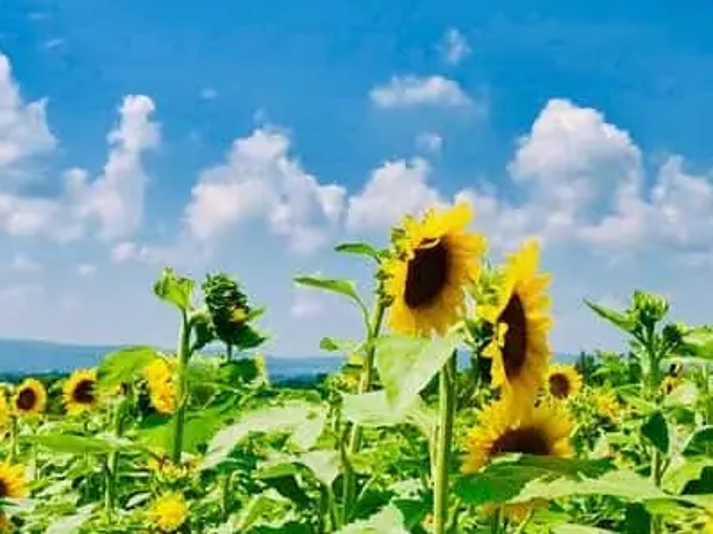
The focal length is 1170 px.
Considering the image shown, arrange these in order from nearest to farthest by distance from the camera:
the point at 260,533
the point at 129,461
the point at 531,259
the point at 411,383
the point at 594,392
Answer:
the point at 411,383
the point at 531,259
the point at 260,533
the point at 129,461
the point at 594,392

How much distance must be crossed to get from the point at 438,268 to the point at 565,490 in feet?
2.11

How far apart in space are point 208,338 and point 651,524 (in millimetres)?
1299

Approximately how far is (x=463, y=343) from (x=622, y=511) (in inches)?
57.3

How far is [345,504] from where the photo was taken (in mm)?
2688

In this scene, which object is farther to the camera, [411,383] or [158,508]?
[158,508]

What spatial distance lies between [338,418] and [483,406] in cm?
34

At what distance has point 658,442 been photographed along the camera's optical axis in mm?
3257

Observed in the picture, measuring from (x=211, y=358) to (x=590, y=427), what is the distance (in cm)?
278

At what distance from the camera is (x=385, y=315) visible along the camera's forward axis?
2715 mm

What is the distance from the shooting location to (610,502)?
3.39 m

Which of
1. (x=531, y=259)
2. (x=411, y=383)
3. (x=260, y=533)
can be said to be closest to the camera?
(x=411, y=383)

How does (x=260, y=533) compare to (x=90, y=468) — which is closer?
(x=260, y=533)

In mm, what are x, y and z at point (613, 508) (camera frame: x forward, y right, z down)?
(3522, 776, 728)

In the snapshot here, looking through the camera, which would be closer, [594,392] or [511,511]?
[511,511]

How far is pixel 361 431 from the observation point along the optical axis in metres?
3.38

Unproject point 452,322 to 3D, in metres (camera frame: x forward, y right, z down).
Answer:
(2.60, 0.21, 0.12)

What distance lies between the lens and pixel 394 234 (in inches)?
103

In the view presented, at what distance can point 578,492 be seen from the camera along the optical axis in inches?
82.9

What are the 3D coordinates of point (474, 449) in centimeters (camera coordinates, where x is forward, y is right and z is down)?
(267, 27, 42)

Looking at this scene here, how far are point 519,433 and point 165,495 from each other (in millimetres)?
792

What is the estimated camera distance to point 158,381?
4.13m

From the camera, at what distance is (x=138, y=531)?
2.69 metres
